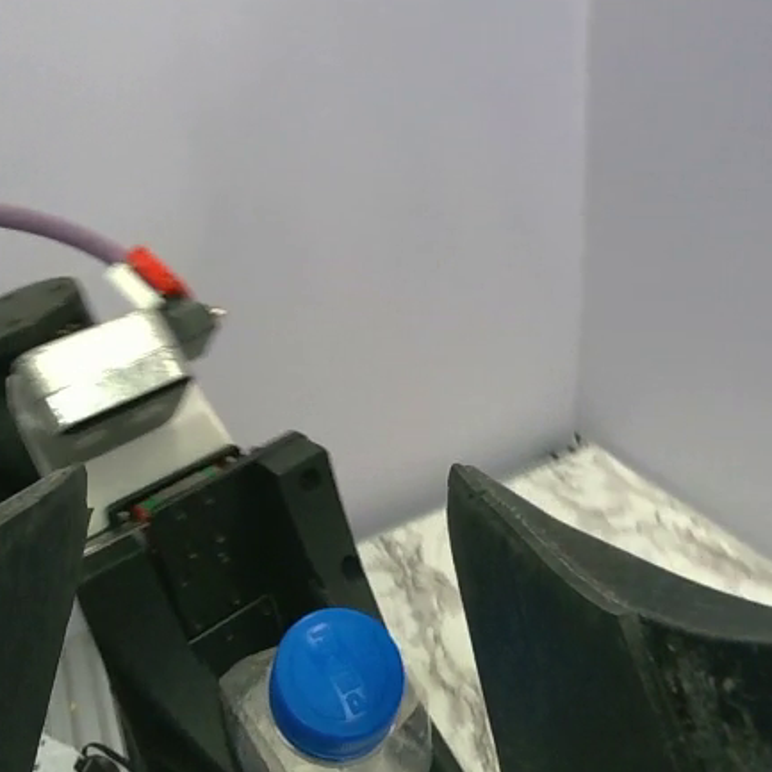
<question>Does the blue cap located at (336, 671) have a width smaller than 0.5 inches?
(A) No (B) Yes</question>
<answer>(A) No</answer>
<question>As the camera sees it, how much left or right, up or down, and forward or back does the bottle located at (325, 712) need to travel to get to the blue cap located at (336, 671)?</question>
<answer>right: 0.1 inches, up: 0.3 inches and forward: 0.2 inches</answer>
